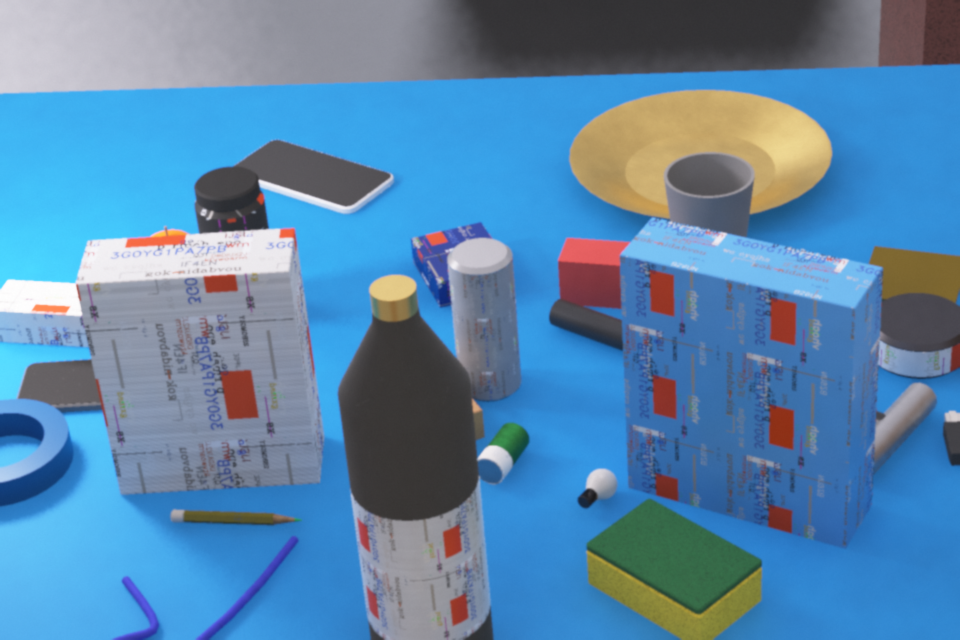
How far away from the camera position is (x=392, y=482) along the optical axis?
1.341 metres

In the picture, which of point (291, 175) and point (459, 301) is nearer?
point (459, 301)

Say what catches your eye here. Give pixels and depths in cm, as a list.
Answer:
- plug (952, 437): 161.8 cm
- plate (692, 124): 207.6 cm

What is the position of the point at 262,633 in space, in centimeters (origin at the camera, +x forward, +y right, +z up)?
(150.6, -16.0, -23.0)

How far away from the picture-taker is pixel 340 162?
2062 millimetres

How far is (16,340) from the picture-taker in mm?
1845

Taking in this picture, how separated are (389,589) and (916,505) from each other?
0.435 m

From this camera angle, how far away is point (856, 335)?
4.702 ft

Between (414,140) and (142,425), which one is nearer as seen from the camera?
(142,425)

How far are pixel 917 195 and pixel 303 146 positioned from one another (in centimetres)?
62.2

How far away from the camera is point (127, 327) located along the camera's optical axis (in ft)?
5.123

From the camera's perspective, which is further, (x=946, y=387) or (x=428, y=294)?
(x=428, y=294)

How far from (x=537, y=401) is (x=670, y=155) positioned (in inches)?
16.41

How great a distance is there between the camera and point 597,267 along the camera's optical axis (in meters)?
1.805

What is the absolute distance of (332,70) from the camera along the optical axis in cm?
376.3

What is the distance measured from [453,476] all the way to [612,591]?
214 millimetres

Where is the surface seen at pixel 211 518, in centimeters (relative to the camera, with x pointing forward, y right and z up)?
(161.0, -21.1, -15.6)

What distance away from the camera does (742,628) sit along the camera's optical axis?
1475 mm
